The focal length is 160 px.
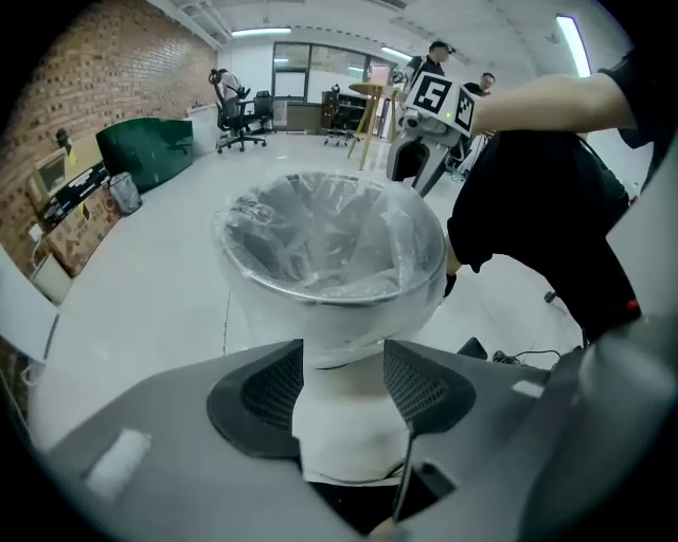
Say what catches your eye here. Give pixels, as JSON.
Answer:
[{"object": "bag-covered wall", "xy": [344, 364]}, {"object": "clear trash bag", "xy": [324, 229]}]

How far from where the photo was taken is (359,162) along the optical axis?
1.502 meters

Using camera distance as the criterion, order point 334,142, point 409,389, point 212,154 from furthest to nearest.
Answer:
point 334,142 → point 212,154 → point 409,389

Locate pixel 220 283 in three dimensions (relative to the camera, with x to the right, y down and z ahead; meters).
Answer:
(-0.358, 0.049, 0.408)

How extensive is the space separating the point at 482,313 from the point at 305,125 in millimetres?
4409

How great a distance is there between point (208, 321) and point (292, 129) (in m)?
4.317

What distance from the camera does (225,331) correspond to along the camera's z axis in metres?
0.327

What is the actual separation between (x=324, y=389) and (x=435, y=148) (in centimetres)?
48.1

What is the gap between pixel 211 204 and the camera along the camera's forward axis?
68.1 centimetres

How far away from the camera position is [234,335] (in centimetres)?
32.6

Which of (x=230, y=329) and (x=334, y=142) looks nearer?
(x=230, y=329)

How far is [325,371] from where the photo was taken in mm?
313

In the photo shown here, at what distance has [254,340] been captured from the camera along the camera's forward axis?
1.078ft

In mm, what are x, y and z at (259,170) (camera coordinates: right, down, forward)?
(-644, -751, 1060)

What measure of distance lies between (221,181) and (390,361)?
4.473 feet

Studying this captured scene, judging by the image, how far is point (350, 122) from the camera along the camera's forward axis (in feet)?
9.048

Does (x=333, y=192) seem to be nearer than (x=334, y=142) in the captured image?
Yes

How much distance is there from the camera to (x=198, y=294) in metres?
0.370
